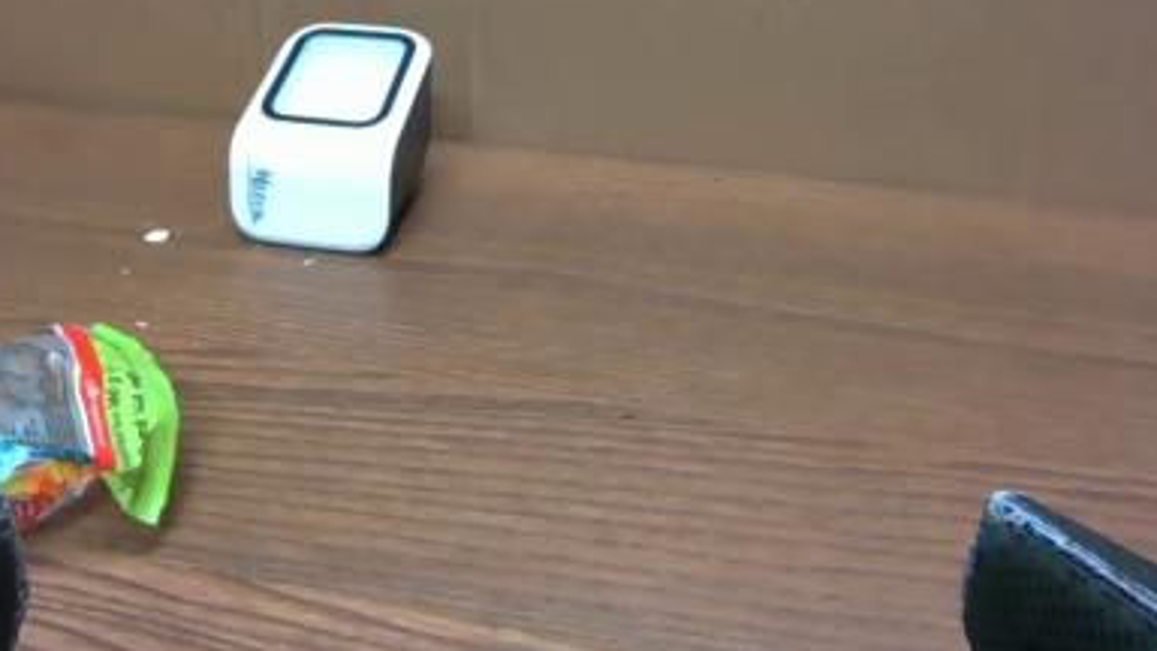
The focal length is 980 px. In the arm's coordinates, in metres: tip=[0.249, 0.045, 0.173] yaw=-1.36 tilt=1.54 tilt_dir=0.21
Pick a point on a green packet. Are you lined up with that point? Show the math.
Green packet: pixel (31, 414)
Where the gripper would land, going straight down: below the image
Error right in the image ≈ -0.156 m
Error up in the image ≈ 0.193 m
Image right, in the arm's axes = (cos(yaw), sin(yaw)) = (cos(-1.36), sin(-1.36)) = (0.209, -0.978)
Image up, in the arm's axes = (-sin(yaw), cos(yaw)) = (0.978, 0.209)
Move = error right · image right + error up · image up = -0.156 · (0.209, -0.978) + 0.193 · (0.978, 0.209) = (0.156, 0.193) m
New position = tip + move = (0.249, 0.045) + (0.156, 0.193) = (0.405, 0.238) m
Length of the move = √(0.156² + 0.193²) = 0.248 m
Lined up (within 0.02 m)? 0.248 ≥ 0.02, so no
